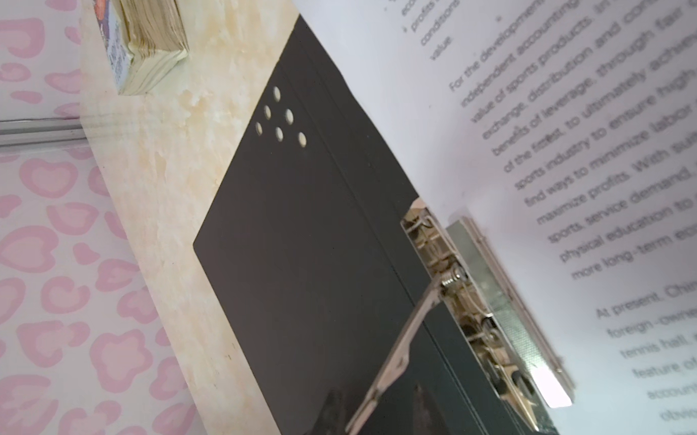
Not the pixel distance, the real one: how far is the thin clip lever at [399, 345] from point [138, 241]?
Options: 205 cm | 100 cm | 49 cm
49 cm
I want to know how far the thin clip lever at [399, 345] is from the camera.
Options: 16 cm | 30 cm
16 cm
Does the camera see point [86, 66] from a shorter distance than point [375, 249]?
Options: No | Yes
No
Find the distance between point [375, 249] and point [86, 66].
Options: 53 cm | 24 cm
53 cm
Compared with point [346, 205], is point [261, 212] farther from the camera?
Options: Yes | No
Yes
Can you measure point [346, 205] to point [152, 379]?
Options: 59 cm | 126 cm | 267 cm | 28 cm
59 cm
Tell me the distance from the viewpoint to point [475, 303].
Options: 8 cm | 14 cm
14 cm
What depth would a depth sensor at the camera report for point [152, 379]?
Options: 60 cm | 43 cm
60 cm
